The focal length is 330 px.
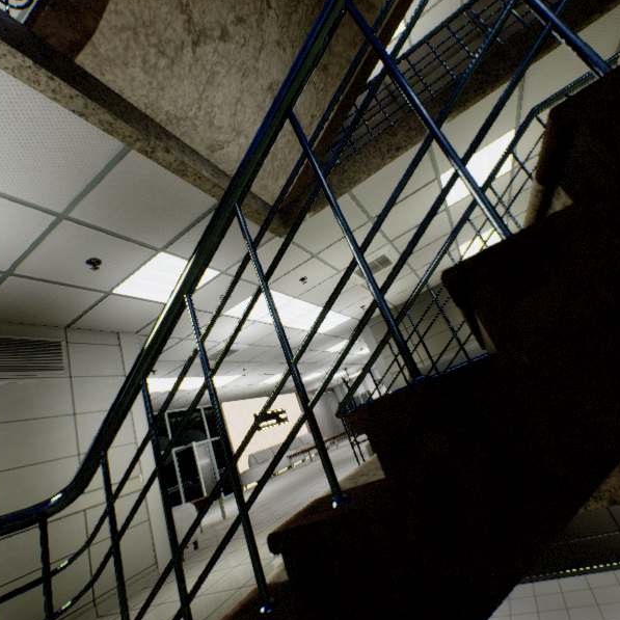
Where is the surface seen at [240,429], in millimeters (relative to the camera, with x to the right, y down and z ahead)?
(-2823, 4873, 13506)

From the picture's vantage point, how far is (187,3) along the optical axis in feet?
7.56

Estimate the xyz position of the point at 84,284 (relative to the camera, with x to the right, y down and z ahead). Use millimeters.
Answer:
(-2588, -295, 3802)

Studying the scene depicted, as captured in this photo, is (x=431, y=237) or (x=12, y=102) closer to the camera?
(x=12, y=102)

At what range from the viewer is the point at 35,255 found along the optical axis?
318cm

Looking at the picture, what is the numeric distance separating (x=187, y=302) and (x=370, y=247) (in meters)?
4.79

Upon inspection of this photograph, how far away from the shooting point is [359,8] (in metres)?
3.36

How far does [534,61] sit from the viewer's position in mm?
3108

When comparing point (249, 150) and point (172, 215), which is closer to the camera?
point (249, 150)

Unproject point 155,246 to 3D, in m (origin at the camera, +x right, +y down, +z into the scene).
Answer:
(-1.71, -0.70, 3.66)

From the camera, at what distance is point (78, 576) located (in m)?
3.41

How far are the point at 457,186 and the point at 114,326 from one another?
213 inches

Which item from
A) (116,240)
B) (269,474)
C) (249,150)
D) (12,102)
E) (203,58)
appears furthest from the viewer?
(116,240)

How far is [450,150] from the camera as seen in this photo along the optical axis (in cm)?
77

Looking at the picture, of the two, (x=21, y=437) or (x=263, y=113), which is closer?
(x=263, y=113)

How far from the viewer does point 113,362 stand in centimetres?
483

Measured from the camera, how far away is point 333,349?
11757 millimetres

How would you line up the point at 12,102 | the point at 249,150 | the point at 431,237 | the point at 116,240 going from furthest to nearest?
1. the point at 431,237
2. the point at 116,240
3. the point at 12,102
4. the point at 249,150

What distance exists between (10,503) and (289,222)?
4090mm

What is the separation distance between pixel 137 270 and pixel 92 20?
244 centimetres

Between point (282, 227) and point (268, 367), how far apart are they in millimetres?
7268

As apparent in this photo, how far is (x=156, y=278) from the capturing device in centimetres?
420

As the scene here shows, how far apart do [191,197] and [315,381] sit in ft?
48.7
